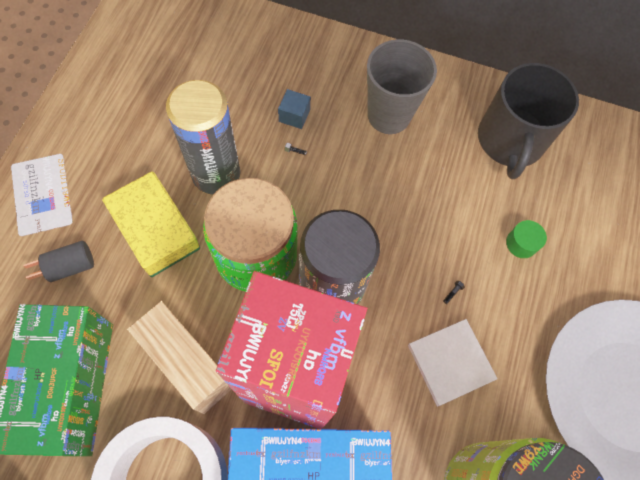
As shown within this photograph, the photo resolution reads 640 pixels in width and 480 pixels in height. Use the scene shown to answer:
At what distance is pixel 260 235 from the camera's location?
1.590ft

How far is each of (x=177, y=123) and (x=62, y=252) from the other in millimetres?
180

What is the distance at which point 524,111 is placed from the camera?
654 millimetres

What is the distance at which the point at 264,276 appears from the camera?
353 millimetres

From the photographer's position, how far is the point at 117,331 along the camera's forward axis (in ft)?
1.80

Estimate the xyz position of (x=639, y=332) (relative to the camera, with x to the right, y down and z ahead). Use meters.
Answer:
(0.317, 0.092, 0.559)

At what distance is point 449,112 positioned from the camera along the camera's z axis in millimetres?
655

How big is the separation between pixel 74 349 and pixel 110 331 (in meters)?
0.07

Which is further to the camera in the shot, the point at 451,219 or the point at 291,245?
the point at 451,219

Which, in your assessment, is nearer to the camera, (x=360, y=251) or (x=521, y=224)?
(x=360, y=251)

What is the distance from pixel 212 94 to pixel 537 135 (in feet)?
1.06

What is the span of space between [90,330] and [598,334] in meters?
0.48

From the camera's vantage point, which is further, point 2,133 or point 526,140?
point 2,133

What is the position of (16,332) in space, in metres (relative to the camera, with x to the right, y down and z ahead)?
(-0.254, 0.078, 0.473)

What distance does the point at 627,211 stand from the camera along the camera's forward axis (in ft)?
2.02

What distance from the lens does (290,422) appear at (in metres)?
0.52

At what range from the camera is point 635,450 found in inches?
20.61
